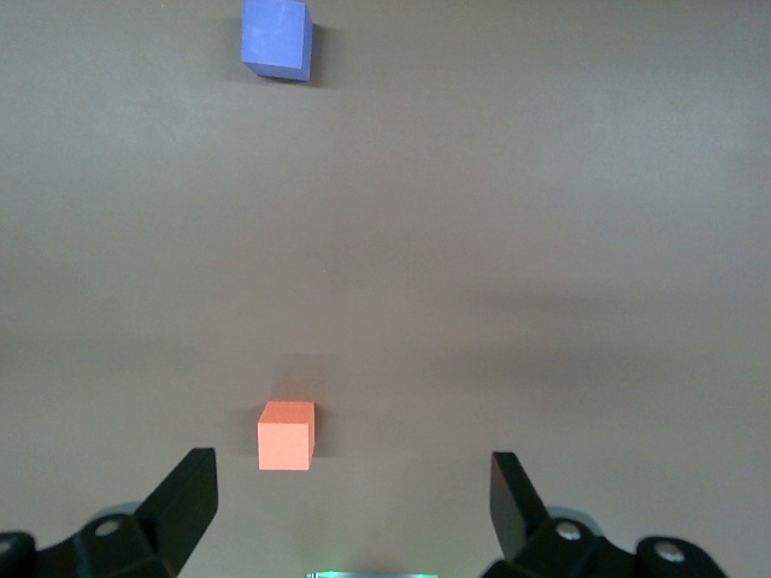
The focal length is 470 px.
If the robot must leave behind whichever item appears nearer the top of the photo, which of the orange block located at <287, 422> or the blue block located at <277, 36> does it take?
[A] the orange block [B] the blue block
A
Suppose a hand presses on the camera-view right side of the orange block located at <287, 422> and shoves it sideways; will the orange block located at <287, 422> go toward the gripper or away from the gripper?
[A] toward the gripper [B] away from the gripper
B
